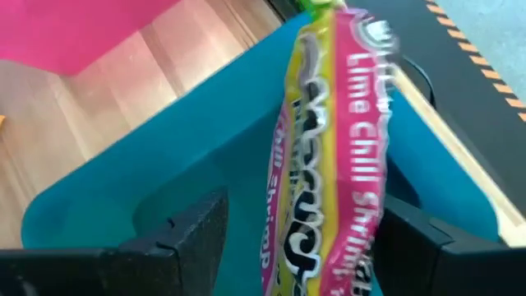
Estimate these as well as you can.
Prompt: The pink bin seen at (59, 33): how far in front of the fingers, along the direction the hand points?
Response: approx. 3.9 inches

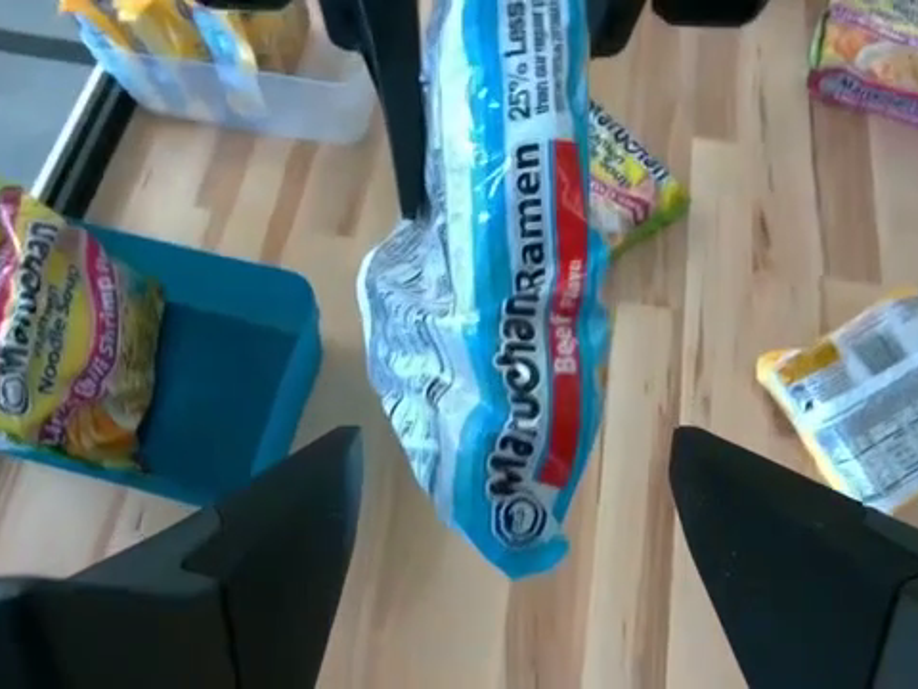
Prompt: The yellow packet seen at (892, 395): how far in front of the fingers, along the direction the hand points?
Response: approx. 8.7 inches

